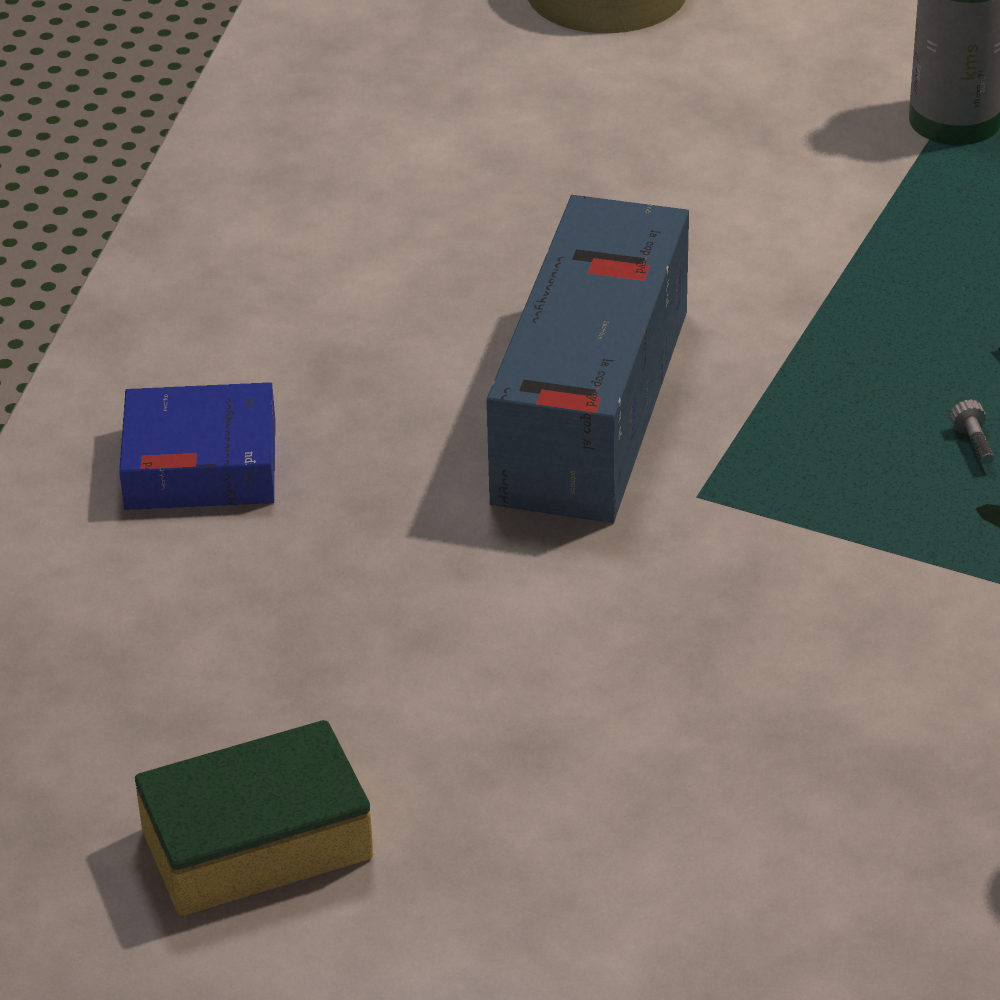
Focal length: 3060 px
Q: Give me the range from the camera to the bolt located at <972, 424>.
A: 1.72 m
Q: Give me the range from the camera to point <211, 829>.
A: 1.46 m
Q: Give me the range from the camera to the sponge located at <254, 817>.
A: 1.47 m
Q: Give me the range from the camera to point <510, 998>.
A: 1.43 m
